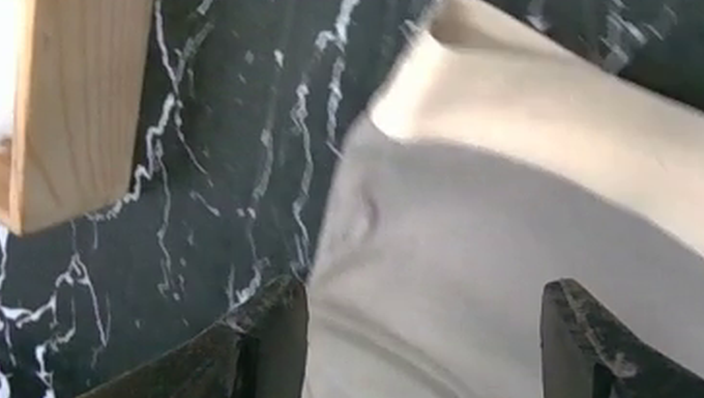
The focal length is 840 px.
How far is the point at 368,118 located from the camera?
0.881 ft

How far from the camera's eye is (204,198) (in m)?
0.322

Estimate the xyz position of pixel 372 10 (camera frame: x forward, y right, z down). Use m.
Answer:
(0.259, 0.007, -0.058)

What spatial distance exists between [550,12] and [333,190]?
0.097m

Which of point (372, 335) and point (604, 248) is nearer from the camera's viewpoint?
point (604, 248)

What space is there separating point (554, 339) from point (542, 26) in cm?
13.1

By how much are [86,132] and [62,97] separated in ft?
0.064

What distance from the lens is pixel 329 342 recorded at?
30.6 centimetres

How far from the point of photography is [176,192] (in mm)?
329

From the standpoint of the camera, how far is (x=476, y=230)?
0.259m

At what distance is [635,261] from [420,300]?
0.076 m

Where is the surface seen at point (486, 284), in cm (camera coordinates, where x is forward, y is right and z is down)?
(26.2, 4.3, 2.7)

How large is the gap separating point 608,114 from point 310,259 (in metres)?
0.126

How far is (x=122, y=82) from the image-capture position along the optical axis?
31.4cm

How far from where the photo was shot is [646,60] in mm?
216

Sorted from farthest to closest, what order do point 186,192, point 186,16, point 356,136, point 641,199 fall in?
point 186,192
point 186,16
point 356,136
point 641,199

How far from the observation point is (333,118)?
10.95 inches

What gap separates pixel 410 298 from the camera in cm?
28.0

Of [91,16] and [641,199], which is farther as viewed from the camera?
[91,16]

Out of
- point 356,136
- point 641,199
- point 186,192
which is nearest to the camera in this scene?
point 641,199

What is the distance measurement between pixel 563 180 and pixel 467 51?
0.052 meters

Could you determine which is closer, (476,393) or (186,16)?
(476,393)

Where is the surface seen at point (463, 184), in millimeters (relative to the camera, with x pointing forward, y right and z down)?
(258, 35, -4)
